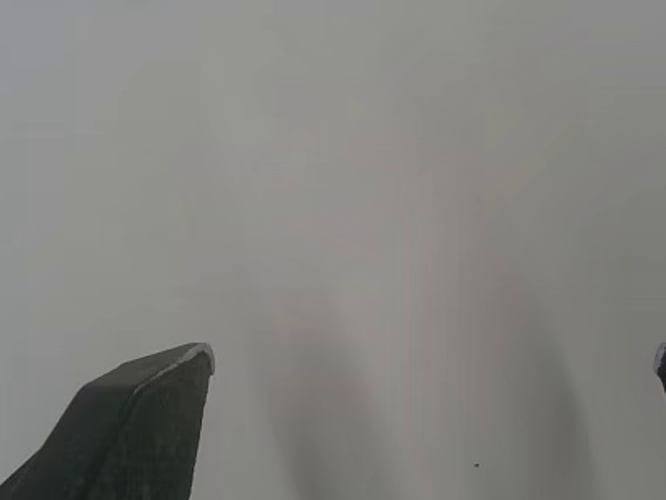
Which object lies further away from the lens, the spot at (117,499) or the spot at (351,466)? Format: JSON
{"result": "spot at (351,466)"}
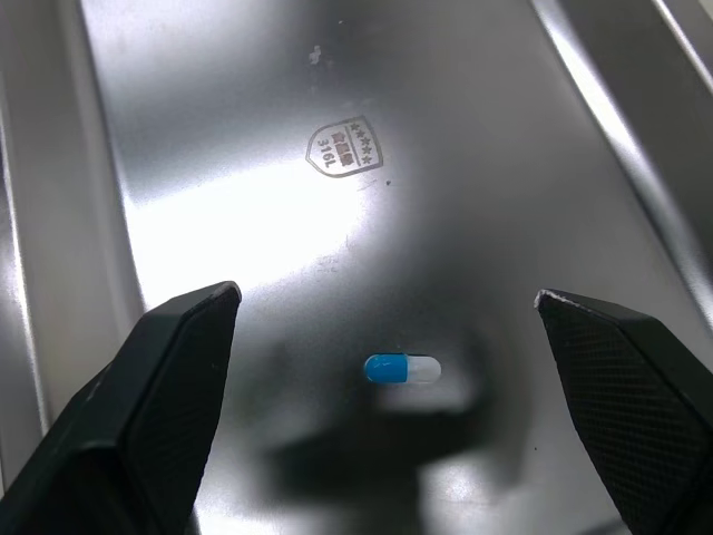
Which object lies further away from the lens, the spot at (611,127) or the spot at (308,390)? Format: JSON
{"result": "spot at (611,127)"}
